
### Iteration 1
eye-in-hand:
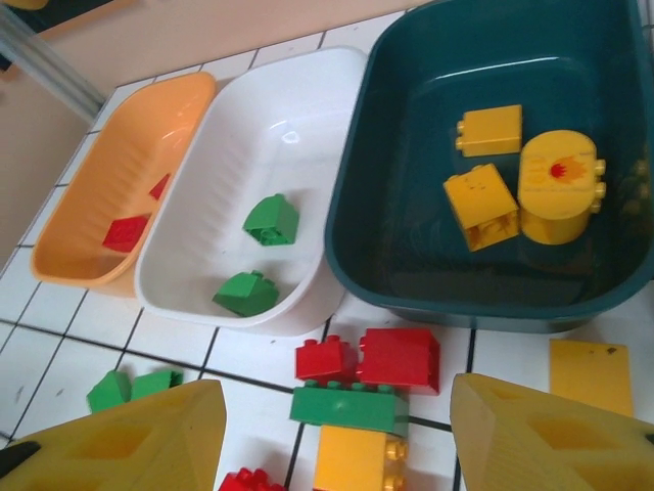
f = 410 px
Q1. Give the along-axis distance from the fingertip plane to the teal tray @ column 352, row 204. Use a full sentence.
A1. The forward distance from the fingertips along the gripper's axis to the teal tray @ column 352, row 204 is 18.0 cm.


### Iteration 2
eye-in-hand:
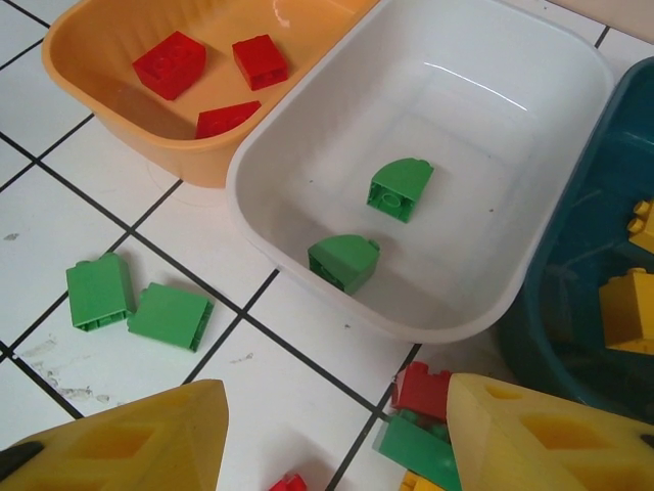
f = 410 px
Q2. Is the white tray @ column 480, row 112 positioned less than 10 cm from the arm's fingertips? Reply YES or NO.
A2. NO


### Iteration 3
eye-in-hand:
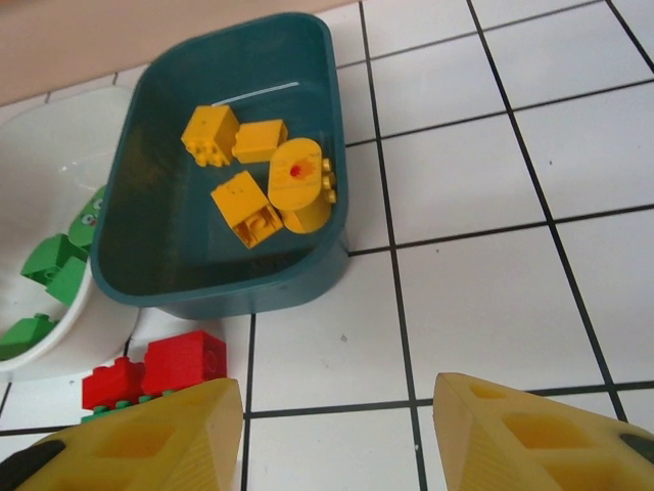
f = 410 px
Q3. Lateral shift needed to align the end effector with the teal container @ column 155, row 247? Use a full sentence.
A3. The arm's lateral step to align the jaws with the teal container @ column 155, row 247 is 13.0 cm left.

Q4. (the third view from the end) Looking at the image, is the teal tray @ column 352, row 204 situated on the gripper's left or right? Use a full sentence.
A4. In the photo, the teal tray @ column 352, row 204 is found to the right of the gripper.

